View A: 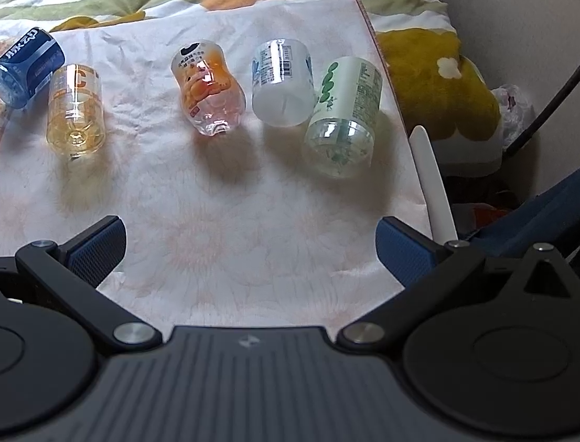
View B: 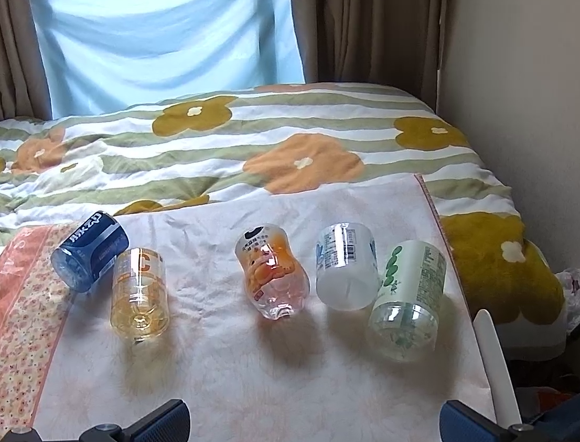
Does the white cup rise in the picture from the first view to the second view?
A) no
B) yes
A)

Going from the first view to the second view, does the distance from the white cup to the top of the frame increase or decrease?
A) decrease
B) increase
B)

